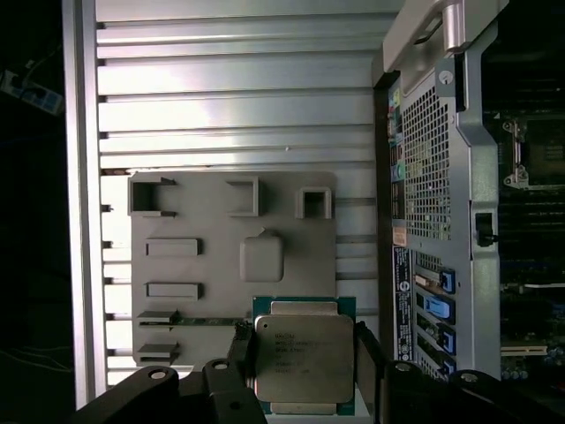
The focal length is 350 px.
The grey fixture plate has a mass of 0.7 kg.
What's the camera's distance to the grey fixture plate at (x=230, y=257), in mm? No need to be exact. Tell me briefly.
371 millimeters or so.
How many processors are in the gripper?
Just one
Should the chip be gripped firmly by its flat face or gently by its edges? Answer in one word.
Edges
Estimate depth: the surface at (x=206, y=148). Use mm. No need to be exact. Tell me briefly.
About 377 millimeters from the camera.
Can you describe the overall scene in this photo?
A black gripper holds a computer processor over a grey fixture plate with raised holders. The plate sits on a ribbed metal surface, and a metal computer chassis with a perforated panel and blue tabs stands to the right.
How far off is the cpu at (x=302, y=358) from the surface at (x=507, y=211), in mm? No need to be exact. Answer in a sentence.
They're about 308 millimeters apart.
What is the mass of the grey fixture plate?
The grey fixture plate has a mass of 0.7 kg.
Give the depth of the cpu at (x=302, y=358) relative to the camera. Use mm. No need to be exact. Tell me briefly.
Estimated at 149 millimeters.
